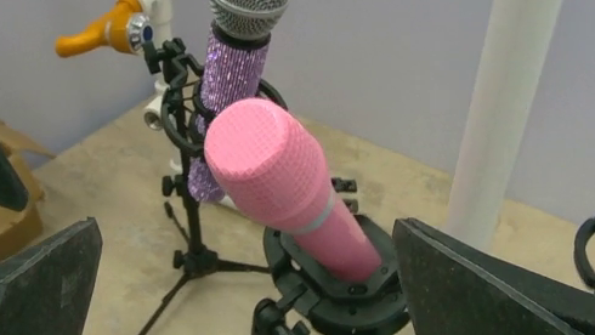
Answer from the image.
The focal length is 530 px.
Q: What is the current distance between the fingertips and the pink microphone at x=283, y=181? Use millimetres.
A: 61
